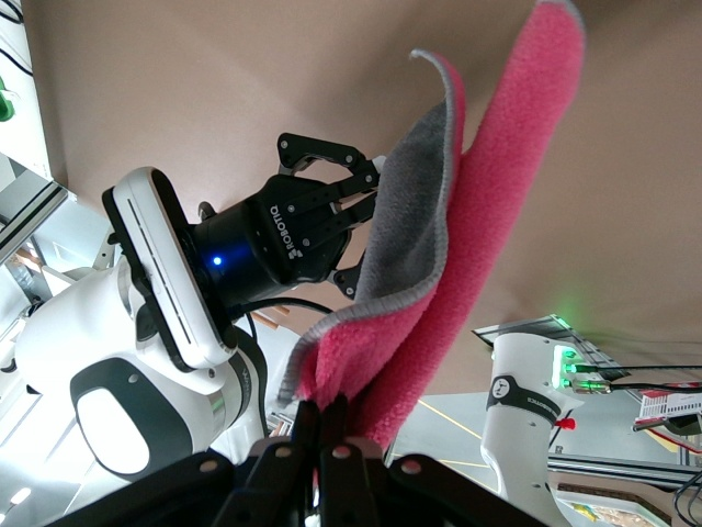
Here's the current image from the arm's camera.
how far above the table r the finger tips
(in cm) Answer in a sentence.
The fingertips are 38.4 cm off the table.
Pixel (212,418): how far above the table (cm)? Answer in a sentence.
Relative to the table, the height of pixel (212,418) is 38.9 cm.
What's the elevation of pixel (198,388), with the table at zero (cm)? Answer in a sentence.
Relative to the table, the height of pixel (198,388) is 37.7 cm.
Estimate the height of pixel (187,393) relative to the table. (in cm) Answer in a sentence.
Relative to the table, the height of pixel (187,393) is 38.2 cm.
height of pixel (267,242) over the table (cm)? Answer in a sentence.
Pixel (267,242) is 28.4 cm above the table.
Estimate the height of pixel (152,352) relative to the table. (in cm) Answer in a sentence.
Relative to the table, the height of pixel (152,352) is 37.1 cm.
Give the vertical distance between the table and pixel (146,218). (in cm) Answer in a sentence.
Pixel (146,218) is 30.8 cm above the table.
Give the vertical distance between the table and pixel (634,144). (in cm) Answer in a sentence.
Measured up from the table, pixel (634,144) is at 0.0 cm.
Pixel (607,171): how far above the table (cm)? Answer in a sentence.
Relative to the table, the height of pixel (607,171) is 0.0 cm.
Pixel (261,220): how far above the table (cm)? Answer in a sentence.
Relative to the table, the height of pixel (261,220) is 27.3 cm.
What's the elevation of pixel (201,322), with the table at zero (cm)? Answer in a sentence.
Measured up from the table, pixel (201,322) is at 34.7 cm.
